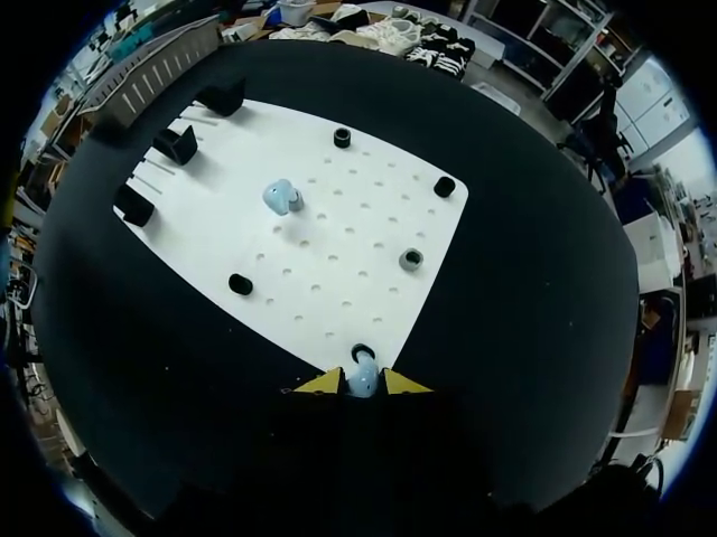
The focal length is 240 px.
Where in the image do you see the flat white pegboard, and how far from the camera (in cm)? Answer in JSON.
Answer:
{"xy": [337, 252], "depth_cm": 13.9}

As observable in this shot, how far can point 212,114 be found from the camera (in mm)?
151

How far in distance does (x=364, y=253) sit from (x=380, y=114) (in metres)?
0.137

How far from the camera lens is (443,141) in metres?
0.174

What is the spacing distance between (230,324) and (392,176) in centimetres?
14.7

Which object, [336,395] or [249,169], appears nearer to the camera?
[336,395]

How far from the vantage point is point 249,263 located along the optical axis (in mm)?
133

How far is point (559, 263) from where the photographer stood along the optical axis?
0.166 metres

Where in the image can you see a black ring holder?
[364,354]

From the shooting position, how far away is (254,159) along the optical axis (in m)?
0.145

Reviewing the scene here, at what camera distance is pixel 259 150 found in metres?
0.146

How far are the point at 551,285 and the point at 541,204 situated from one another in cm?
8.2

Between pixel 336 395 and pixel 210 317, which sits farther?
pixel 210 317

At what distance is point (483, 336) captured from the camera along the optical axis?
14.7 cm

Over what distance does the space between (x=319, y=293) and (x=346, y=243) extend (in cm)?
3.4

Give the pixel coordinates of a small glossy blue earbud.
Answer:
(361, 382)

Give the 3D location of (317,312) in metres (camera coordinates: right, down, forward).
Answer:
(-0.026, 0.018, 0.132)

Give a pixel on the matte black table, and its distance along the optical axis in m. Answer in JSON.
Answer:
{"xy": [527, 281], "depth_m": 0.158}

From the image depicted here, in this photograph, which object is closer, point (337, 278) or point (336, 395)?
point (336, 395)

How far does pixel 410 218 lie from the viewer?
14.7cm

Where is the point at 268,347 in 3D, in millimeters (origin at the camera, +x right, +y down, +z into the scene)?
(-59, 41, 134)
